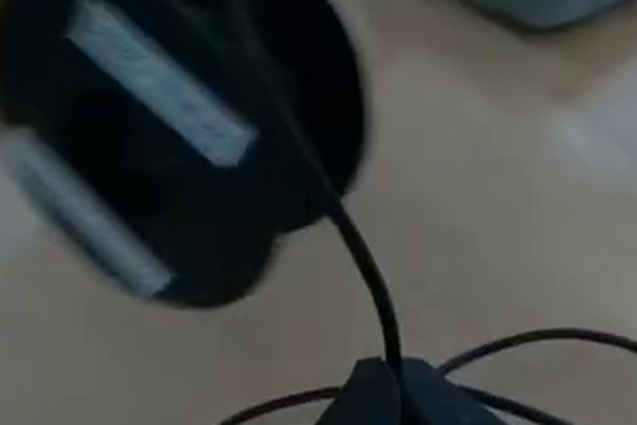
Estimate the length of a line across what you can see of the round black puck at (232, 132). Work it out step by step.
Physical size ≈ 6.6 cm
Opposite edges: (15, 132), (364, 132)
Size in the image = 364 - 15 = 349 px
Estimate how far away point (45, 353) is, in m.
0.18
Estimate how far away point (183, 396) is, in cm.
16.7
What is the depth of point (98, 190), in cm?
12.7
